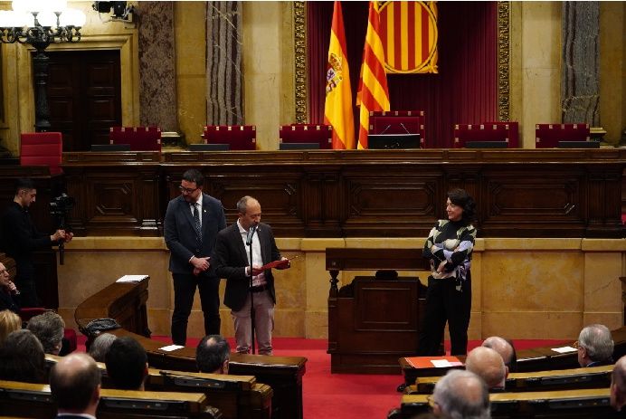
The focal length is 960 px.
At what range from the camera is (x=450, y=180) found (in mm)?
7875

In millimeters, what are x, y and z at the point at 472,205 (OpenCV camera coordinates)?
(1019, -23, 6125)

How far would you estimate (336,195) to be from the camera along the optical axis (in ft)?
26.1

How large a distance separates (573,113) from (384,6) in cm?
278

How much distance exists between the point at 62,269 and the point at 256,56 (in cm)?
458

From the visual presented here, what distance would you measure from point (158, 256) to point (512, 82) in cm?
548

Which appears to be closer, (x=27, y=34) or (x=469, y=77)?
(x=27, y=34)

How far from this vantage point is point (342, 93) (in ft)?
37.9

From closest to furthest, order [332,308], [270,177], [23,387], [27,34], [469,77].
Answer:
[23,387] < [332,308] < [270,177] < [27,34] < [469,77]

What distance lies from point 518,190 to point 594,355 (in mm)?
3478

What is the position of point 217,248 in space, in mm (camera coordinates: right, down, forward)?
(-630, 257, 6336)

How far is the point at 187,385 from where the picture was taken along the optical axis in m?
4.27

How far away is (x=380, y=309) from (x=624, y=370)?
11.0 ft

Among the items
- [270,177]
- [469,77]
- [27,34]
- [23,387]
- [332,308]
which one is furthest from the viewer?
[469,77]

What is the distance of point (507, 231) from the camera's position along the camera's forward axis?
784cm

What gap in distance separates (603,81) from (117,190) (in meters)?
6.28

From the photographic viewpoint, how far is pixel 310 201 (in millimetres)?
7984

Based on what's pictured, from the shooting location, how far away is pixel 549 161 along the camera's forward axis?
25.5 ft

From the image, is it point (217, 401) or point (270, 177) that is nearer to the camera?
point (217, 401)

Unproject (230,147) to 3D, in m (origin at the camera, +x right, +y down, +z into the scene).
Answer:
(-0.84, -0.63, 9.74)

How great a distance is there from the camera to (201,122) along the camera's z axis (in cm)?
1186

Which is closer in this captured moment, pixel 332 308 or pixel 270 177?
pixel 332 308

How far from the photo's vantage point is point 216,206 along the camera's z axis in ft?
22.4
